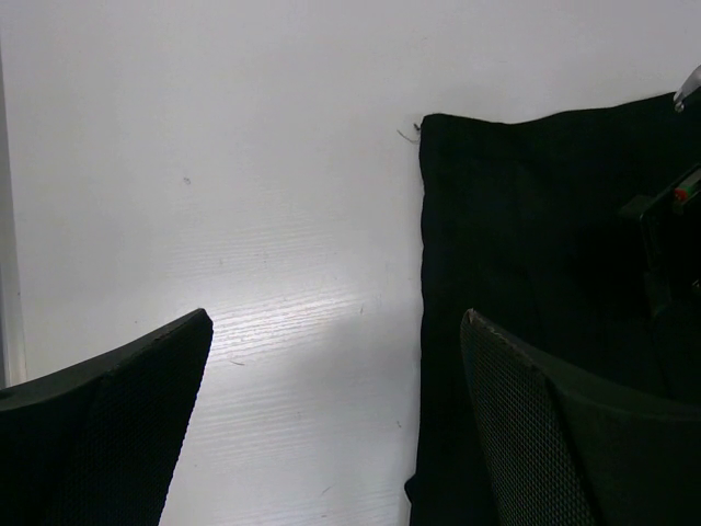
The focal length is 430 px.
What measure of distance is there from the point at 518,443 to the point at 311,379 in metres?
0.287

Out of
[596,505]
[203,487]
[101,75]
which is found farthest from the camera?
[101,75]

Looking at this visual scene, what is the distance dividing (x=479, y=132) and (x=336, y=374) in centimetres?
25.8

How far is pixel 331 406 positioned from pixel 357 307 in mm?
87

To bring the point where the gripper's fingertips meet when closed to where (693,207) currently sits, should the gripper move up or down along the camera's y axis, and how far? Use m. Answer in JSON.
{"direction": "up", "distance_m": 0.054}

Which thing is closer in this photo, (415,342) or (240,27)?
(415,342)

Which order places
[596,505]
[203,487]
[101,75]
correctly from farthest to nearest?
[101,75] > [203,487] > [596,505]

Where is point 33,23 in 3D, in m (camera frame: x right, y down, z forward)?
(-0.303, -0.232, 0.407)

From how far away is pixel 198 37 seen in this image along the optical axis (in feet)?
1.346

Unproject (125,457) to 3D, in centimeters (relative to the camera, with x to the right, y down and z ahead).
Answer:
(-4.9, 4.1, 9.3)

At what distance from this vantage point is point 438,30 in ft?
1.377

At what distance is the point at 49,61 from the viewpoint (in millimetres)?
402

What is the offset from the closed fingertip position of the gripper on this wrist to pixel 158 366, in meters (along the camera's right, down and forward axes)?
(-0.042, 0.008, -0.042)

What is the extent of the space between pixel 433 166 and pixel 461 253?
0.279 feet

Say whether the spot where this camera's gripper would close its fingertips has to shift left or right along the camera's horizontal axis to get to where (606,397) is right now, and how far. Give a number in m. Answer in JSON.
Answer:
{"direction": "right", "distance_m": 0.051}

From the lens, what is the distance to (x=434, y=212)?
389 mm

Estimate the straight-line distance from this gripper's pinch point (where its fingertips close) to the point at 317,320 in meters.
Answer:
0.228

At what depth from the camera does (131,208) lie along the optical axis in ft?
1.259

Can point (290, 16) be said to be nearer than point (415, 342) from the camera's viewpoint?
No

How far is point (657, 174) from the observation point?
1.320ft

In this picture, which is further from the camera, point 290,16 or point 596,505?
point 290,16

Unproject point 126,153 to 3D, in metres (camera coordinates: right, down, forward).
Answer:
(-0.205, -0.104, 0.391)

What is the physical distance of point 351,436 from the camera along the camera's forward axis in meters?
0.361

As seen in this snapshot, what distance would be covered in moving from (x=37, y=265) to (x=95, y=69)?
0.625 feet

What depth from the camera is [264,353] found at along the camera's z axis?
36.9cm

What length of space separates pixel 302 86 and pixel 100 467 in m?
0.386

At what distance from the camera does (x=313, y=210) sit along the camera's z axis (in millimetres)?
389
